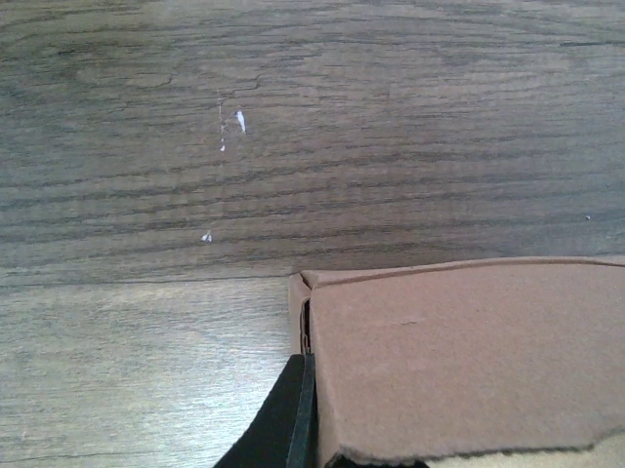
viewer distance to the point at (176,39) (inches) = 7.8
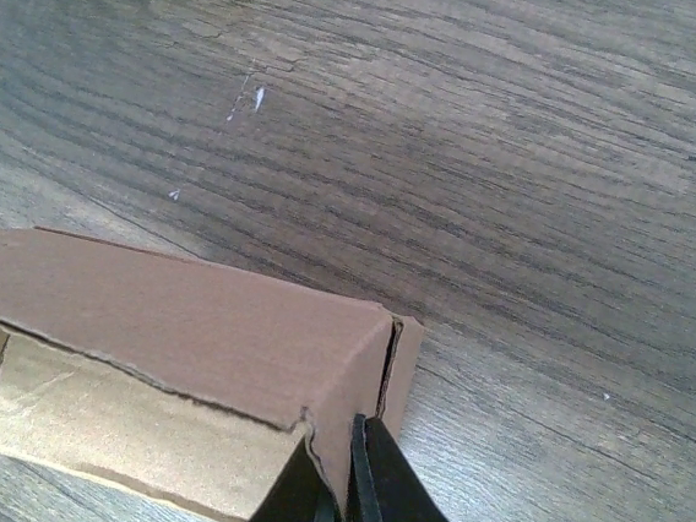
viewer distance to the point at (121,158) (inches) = 9.7
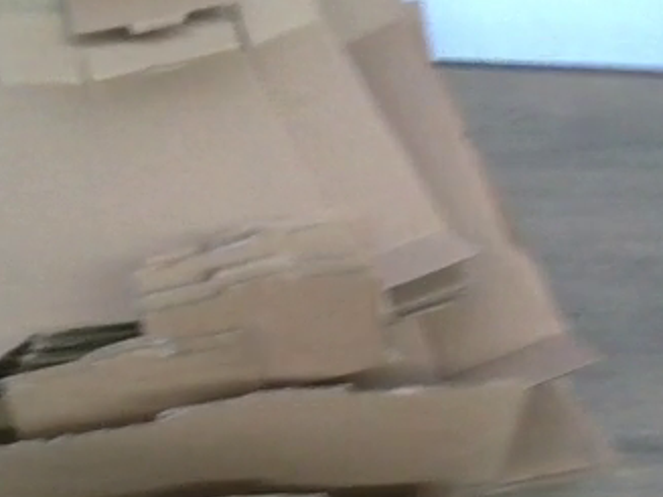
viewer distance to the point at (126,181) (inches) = 15.7
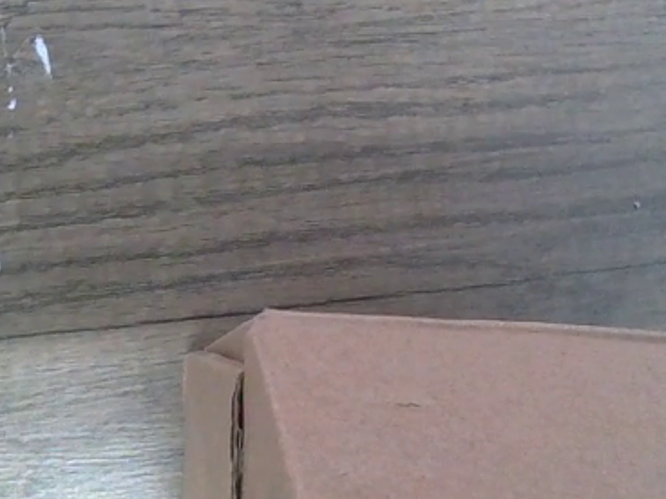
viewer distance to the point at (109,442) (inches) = 8.0
